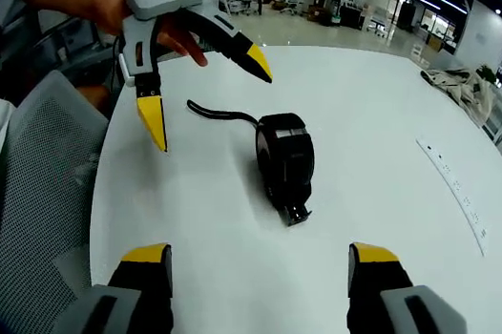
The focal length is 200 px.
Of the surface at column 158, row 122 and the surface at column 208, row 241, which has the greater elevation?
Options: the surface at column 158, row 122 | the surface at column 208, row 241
the surface at column 158, row 122
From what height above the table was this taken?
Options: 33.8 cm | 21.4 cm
21.4 cm
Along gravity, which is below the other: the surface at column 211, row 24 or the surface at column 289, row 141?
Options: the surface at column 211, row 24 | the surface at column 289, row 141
the surface at column 289, row 141
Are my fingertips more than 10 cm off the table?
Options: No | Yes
No
